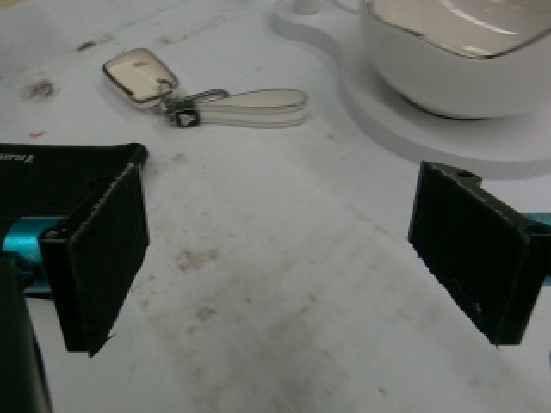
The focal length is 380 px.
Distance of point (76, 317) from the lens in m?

About 0.072 m.

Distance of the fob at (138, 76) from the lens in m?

About 0.270 m.

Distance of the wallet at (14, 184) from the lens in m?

About 0.209 m.

